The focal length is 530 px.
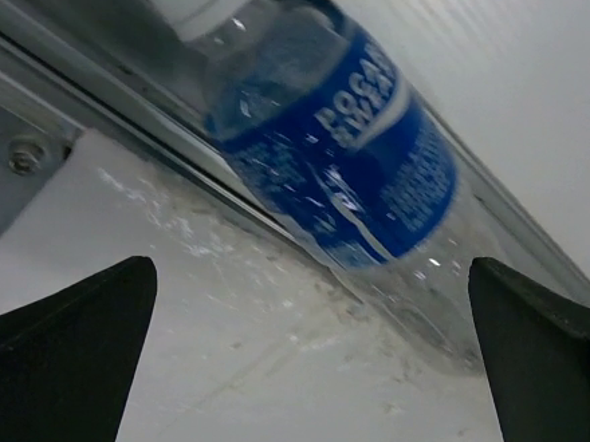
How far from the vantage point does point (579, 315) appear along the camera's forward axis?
0.306 feet

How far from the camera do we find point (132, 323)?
138mm

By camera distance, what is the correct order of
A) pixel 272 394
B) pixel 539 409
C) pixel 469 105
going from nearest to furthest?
pixel 539 409
pixel 469 105
pixel 272 394

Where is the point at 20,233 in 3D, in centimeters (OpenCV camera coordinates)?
(-9.8, 0.4, 19.3)

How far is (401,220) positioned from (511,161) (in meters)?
0.085

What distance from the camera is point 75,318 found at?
10.9cm

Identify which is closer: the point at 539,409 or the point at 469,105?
the point at 539,409

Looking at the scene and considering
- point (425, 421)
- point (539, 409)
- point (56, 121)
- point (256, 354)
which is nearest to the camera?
point (539, 409)

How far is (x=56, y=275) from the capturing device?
0.208m

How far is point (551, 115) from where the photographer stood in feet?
0.659

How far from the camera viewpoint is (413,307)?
25.4cm

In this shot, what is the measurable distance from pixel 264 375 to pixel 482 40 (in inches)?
7.32

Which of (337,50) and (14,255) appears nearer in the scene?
(337,50)

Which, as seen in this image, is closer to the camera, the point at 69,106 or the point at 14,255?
the point at 69,106

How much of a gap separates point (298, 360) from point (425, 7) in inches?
6.90

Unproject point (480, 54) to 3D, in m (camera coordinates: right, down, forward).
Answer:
(0.066, -0.059, 0.181)

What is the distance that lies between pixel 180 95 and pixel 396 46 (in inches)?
2.93

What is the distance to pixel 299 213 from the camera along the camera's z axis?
6.18 inches

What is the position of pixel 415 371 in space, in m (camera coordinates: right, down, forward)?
(0.067, 0.084, 0.288)

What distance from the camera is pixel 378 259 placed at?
166mm

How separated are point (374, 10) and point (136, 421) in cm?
22.9

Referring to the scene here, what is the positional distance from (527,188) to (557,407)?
15.3 centimetres

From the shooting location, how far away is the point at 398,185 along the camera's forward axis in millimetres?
150
